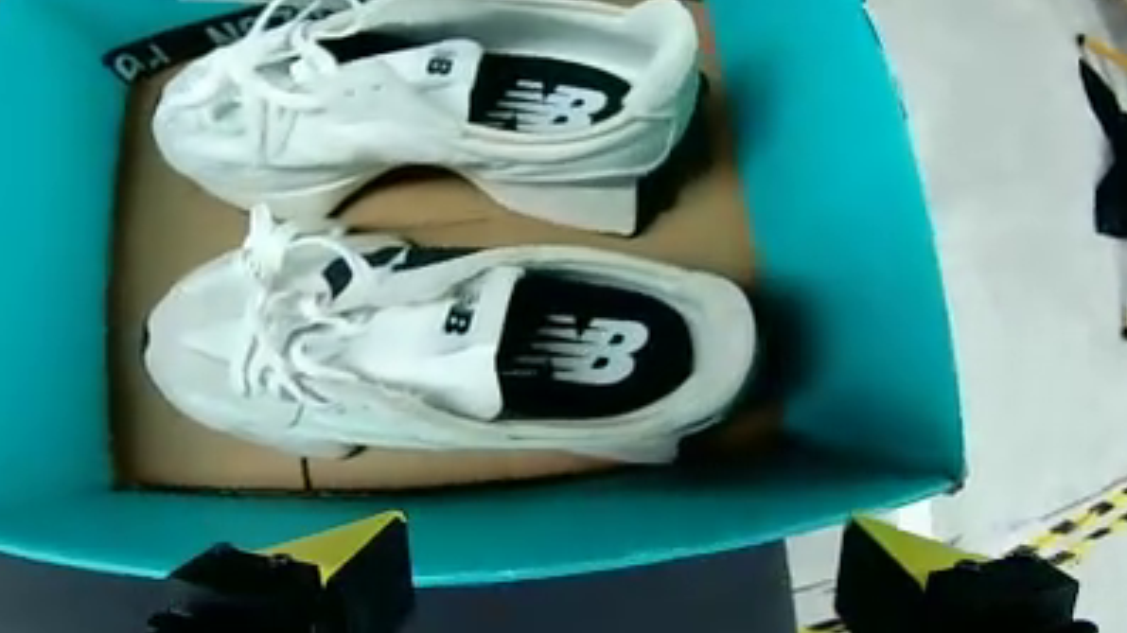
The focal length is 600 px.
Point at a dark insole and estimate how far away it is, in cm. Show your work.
Location: (583, 347)
Opposite edges: (501, 346), (691, 346)
Size in pixels = 691 - 501 = 190 px
Physical size ≈ 6.4 cm
Depth = focal length × physical size / size in pixels = 600 × 6.4 / 190 = 20.2 cm
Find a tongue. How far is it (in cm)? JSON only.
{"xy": [432, 353], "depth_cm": 19.3}
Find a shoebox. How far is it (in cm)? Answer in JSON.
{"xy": [872, 370], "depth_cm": 21.1}
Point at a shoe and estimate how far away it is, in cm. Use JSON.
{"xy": [552, 100], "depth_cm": 27.2}
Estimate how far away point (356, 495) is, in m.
0.274
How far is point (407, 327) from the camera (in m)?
0.198
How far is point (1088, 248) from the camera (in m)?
1.283
